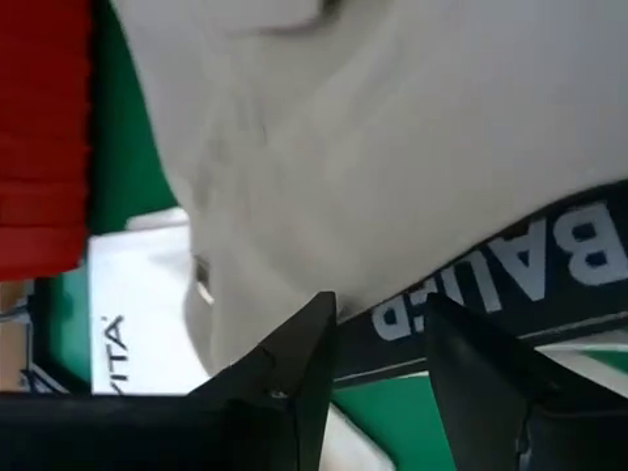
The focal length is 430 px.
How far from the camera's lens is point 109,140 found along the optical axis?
34.5 centimetres

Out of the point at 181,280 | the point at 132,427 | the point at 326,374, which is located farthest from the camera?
the point at 181,280

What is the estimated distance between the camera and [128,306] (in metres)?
0.301

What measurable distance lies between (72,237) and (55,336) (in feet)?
0.466

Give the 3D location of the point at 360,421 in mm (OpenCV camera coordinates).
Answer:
(24, 95, 214)

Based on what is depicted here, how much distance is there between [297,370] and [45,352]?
466 mm

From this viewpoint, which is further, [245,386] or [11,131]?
[11,131]

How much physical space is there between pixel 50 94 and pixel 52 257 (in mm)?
123

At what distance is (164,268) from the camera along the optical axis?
0.932 ft

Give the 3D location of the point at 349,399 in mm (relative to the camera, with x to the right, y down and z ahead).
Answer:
(19, 85, 217)

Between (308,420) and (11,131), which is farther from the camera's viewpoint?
(11,131)

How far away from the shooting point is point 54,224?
32.9 centimetres

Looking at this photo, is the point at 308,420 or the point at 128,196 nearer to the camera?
the point at 308,420

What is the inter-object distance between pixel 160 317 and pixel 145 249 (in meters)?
0.048

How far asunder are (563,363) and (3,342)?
1.764 feet

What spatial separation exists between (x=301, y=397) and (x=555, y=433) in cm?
3.4

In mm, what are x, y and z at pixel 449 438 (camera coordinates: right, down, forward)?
(28, 42, 85)

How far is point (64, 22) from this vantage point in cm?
31.4

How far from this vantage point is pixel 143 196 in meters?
0.319

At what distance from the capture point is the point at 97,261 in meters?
0.320

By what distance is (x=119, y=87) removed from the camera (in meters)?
0.332

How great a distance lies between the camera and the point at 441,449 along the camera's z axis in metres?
0.189

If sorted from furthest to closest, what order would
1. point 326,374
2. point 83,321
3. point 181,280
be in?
point 83,321 > point 181,280 > point 326,374
